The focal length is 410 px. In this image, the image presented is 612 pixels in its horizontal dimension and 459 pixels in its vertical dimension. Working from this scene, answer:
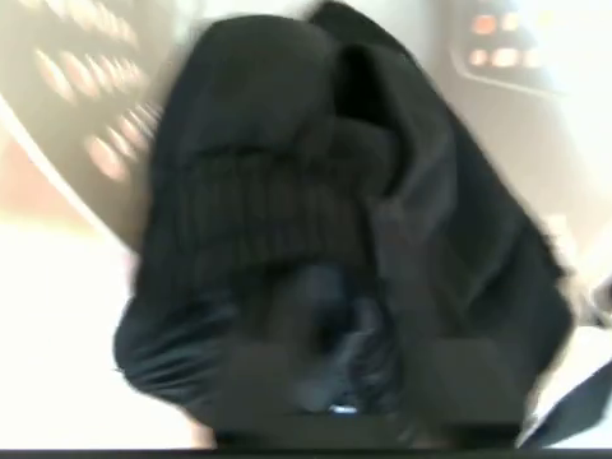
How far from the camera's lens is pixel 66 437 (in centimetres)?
51.4

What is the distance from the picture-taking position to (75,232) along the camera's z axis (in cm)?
44.1

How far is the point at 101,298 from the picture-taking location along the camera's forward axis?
0.470 metres

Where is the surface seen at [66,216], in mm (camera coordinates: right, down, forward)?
(-249, -14, 434)

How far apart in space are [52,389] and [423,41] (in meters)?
0.591

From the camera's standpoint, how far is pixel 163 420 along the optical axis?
1.786 feet

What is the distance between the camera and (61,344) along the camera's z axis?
18.67 inches

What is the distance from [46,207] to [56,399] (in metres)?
0.238

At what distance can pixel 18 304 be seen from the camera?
0.447 metres

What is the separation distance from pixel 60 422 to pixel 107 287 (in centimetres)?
19.0

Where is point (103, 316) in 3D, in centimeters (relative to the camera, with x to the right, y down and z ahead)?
(-23.1, 10.0, 47.7)

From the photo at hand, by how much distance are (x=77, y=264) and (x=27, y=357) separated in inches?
4.98

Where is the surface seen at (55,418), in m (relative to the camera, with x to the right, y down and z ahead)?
(-0.303, 0.230, 0.502)

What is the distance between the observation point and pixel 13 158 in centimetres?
40.4

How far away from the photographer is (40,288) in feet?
1.469

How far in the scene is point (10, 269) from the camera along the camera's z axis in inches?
17.06
